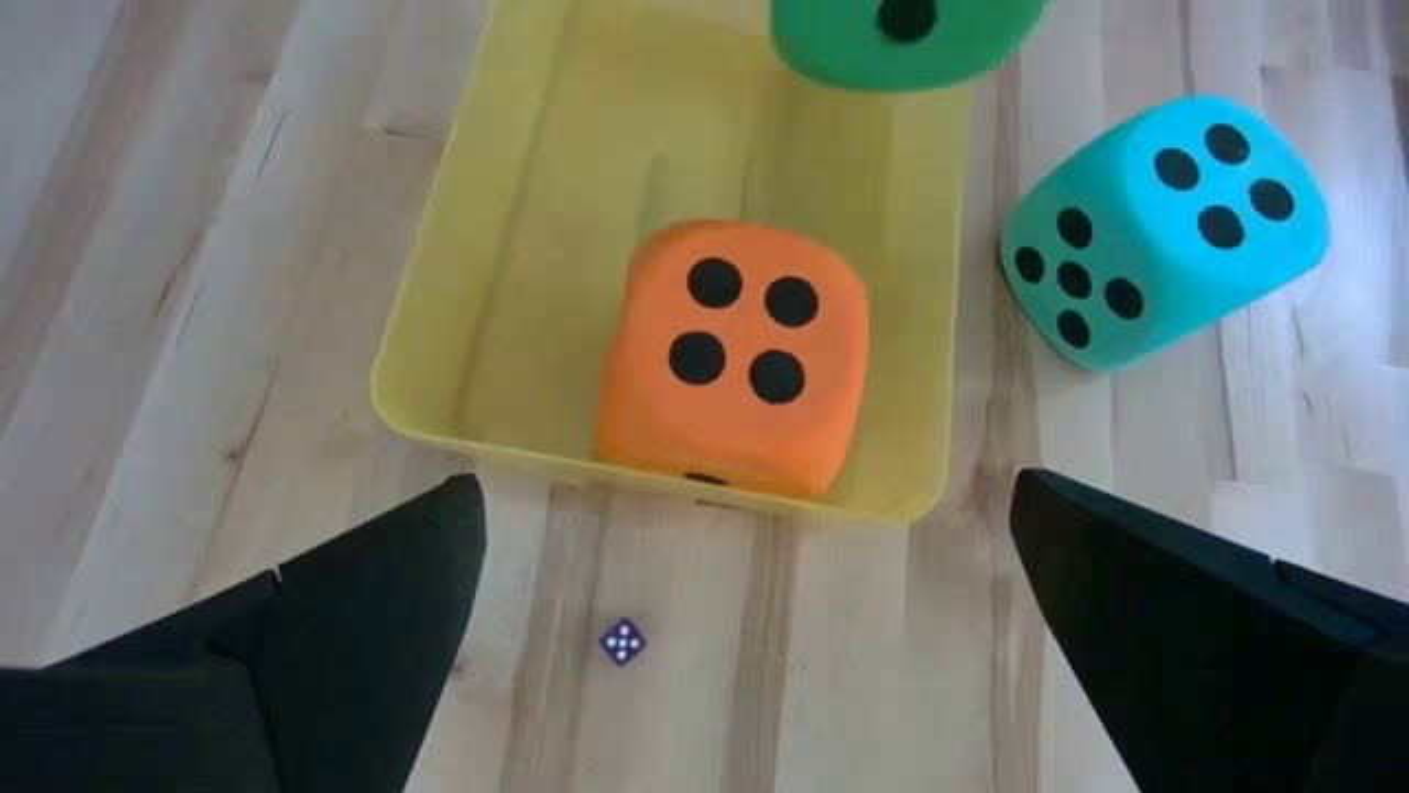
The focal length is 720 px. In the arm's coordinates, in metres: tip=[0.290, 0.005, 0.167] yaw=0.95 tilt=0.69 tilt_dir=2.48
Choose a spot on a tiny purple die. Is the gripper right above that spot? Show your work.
Tiny purple die: pixel (624, 639)
Spot straight below the gripper: (702, 594)
Offset right in the picture: about -0.029 m
Offset up in the picture: about -0.017 m
Picture right, in the arm's axes = (cos(yaw), sin(yaw)) = (cos(0.95), sin(0.95)) = (0.582, 0.813)
Picture up, in the arm's axes = (-sin(yaw), cos(yaw)) = (-0.813, 0.582)
Move = offset right * picture right + offset up * picture up = -0.029 * (0.582, 0.813) + (-0.017) * (-0.813, 0.582) = (-0.003, -0.033) m
Target = tip + move = (0.290, 0.005) + (-0.003, -0.033) = (0.287, -0.028) m
Distance to move = sqrt((-0.003)^2 + (-0.033)^2) = 0.033 m
Lined up (within 0.02 m)? 0.033 >= 0.02, so no
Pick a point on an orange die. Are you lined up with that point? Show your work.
Orange die: pixel (736, 360)
Spot straight below the gripper: (702, 594)
Offset right in the picture: about 0.006 m
Offset up in the picture: about 0.064 m
Picture right, in the arm's axes = (cos(yaw), sin(yaw)) = (cos(0.95), sin(0.95)) = (0.582, 0.813)
Picture up, in the arm's axes = (-sin(yaw), cos(yaw)) = (-0.813, 0.582)
Move = offset right * picture right + offset up * picture up = 0.006 * (0.582, 0.813) + 0.064 * (-0.813, 0.582) = (-0.049, 0.042) m
Target = tip + move = (0.290, 0.005) + (-0.049, 0.042) = (0.241, 0.047) m
Distance to move = sqrt((-0.049)^2 + 0.042^2) = 0.065 m
Lined up (within 0.02 m)? 0.065 >= 0.02, so no
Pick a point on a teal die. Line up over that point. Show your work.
Teal die: pixel (1172, 223)
Spot straight below the gripper: (702, 594)
Offset right in the picture: about 0.161 m
Offset up in the picture: about 0.122 m
Picture right, in the arm's axes = (cos(yaw), sin(yaw)) = (cos(0.95), sin(0.95)) = (0.582, 0.813)
Picture up, in the arm's axes = (-sin(yaw), cos(yaw)) = (-0.813, 0.582)
Move = offset right * picture right + offset up * picture up = 0.161 * (0.582, 0.813) + 0.122 * (-0.813, 0.582) = (-0.005, 0.202) m
Target = tip + move = (0.290, 0.005) + (-0.005, 0.202) = (0.285, 0.207) m
Distance to move = sqrt((-0.005)^2 + 0.202^2) = 0.202 m
Lined up before the move (within 0.02 m)? 0.202 >= 0.02, so no
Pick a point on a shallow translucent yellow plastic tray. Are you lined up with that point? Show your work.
Shallow translucent yellow plastic tray: pixel (643, 124)
Spot straight below the gripper: (702, 594)
Offset right in the picture: about -0.029 m
Offset up in the picture: about 0.211 m
Picture right, in the arm's axes = (cos(yaw), sin(yaw)) = (cos(0.95), sin(0.95)) = (0.582, 0.813)
Picture up, in the arm's axes = (-sin(yaw), cos(yaw)) = (-0.813, 0.582)
Move = offset right * picture right + offset up * picture up = -0.029 * (0.582, 0.813) + 0.211 * (-0.813, 0.582) = (-0.188, 0.099) m
Target = tip + move = (0.290, 0.005) + (-0.188, 0.099) = (0.102, 0.104) m
Distance to move = sqrt((-0.188)^2 + 0.099^2) = 0.212 m
Lined up (within 0.02 m)? 0.212 >= 0.02, so no
